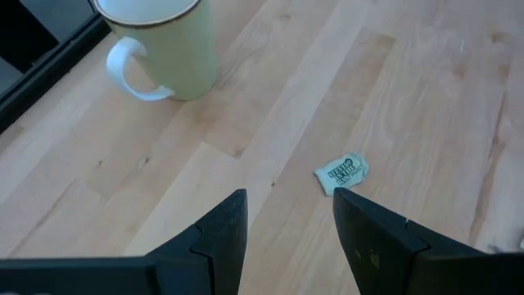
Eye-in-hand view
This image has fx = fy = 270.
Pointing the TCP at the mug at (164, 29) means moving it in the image up.
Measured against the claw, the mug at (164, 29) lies left.
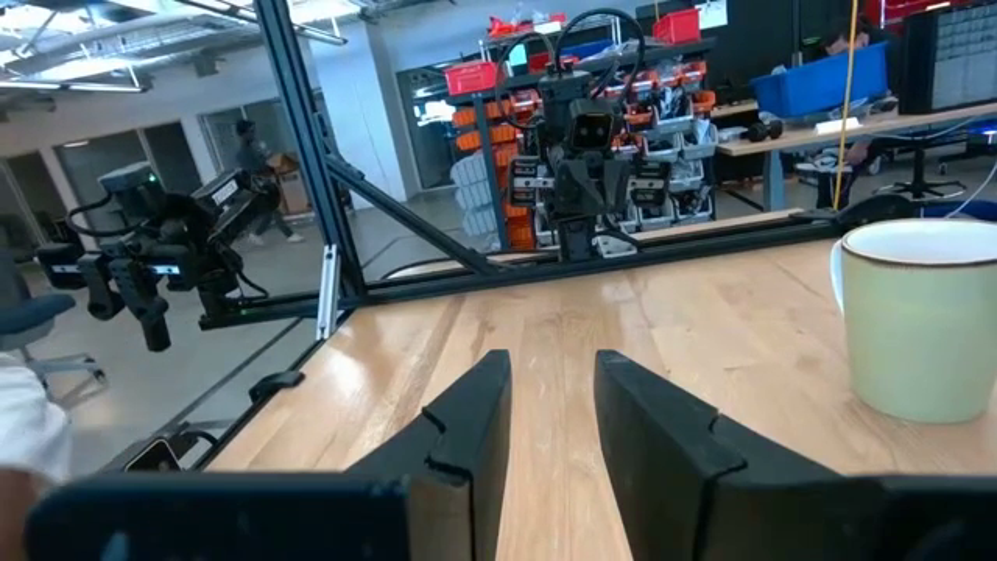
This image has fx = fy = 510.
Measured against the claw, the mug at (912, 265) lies right.
